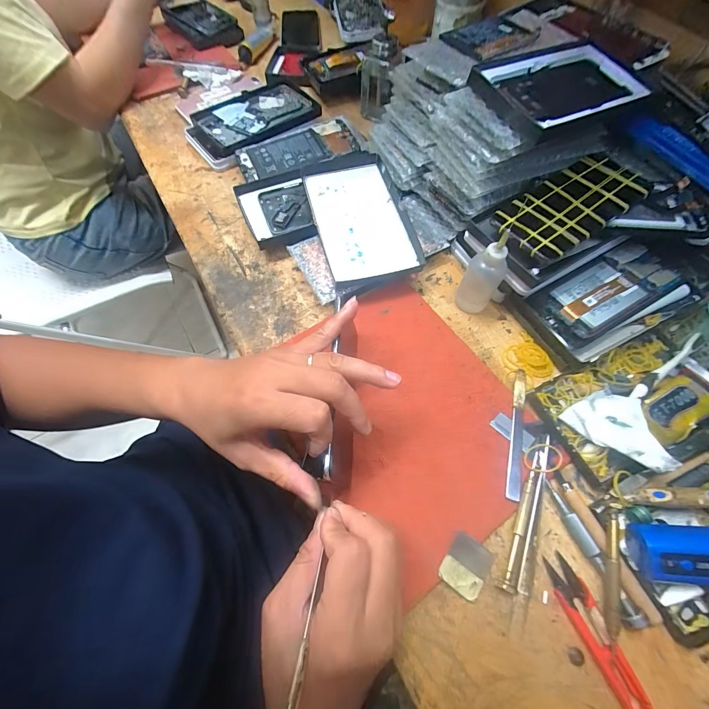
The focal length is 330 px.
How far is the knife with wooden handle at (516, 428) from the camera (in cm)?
31.2
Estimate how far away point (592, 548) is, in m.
0.259
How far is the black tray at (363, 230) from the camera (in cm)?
40.2
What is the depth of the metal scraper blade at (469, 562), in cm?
26.5
